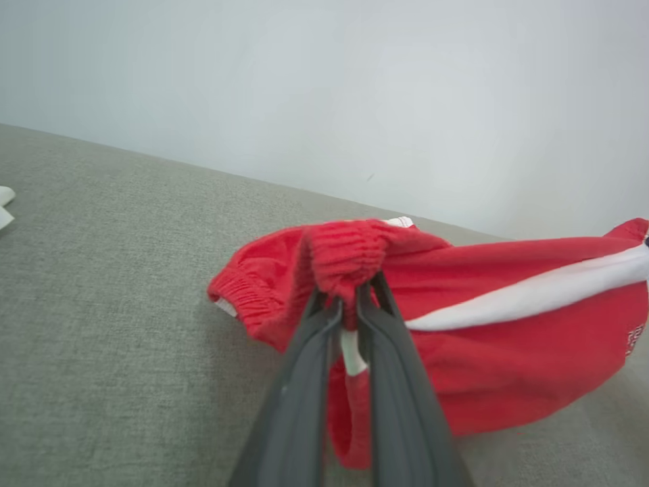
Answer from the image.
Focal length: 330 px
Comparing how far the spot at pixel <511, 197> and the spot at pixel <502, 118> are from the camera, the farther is the spot at pixel <511, 197>.
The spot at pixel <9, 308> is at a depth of 0.167 meters.
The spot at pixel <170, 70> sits 0.460 meters from the camera.
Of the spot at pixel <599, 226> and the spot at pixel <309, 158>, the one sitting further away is the spot at pixel <599, 226>.
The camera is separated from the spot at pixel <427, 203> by 0.682 meters.
